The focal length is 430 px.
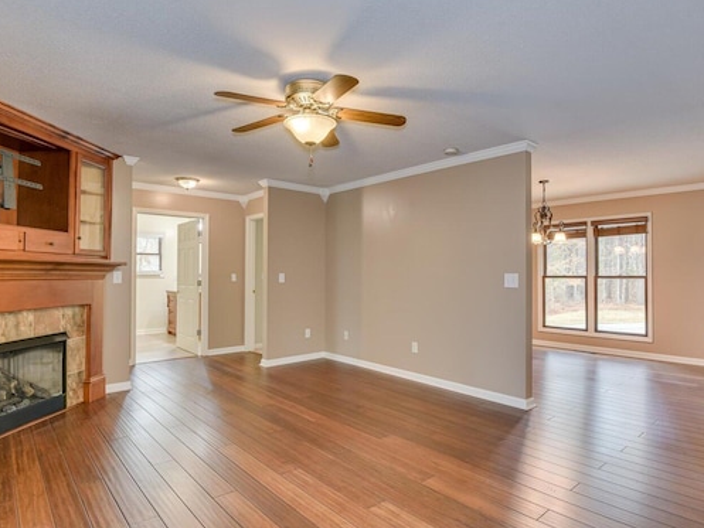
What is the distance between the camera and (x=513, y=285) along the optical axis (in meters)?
4.14

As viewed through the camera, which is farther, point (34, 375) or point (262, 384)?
point (262, 384)

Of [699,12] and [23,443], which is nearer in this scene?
[699,12]

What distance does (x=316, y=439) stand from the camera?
3.27 meters

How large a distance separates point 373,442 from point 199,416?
5.17 feet

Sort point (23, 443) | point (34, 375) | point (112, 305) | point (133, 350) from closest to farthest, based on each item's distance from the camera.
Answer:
point (23, 443) → point (34, 375) → point (112, 305) → point (133, 350)

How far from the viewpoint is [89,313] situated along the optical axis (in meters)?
4.16

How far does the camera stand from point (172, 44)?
2270mm

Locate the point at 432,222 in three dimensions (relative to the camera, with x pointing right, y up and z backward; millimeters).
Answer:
(919, 466, -4904)

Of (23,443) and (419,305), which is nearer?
(23,443)

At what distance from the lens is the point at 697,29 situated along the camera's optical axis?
2.11 meters

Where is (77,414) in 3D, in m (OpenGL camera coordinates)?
(-2.41, -1.32, -3.80)

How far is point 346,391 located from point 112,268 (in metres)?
2.70

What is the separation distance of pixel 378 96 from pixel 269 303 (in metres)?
3.46

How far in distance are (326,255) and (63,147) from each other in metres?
3.43

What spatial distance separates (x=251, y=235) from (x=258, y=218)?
0.31m

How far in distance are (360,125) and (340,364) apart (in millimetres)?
3437

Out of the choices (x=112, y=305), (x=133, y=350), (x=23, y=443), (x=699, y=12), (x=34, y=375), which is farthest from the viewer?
(x=133, y=350)

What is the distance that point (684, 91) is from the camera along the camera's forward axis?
9.32 feet

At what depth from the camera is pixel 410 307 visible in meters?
5.14

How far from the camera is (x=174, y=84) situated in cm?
274

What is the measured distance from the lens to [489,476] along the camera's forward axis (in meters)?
2.68

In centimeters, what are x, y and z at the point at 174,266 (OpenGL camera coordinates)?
(-371, -6, -906)
